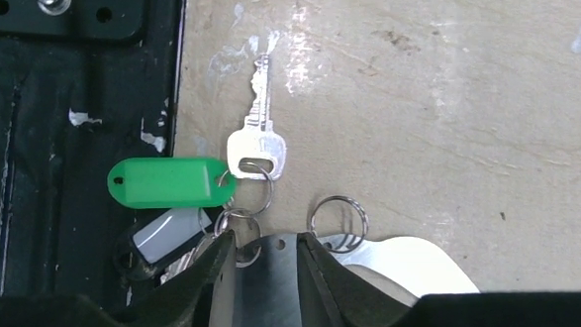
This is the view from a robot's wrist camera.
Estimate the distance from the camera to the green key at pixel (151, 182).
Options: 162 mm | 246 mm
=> 162 mm
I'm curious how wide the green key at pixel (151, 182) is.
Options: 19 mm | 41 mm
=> 19 mm
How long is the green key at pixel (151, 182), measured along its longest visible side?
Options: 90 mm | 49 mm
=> 49 mm
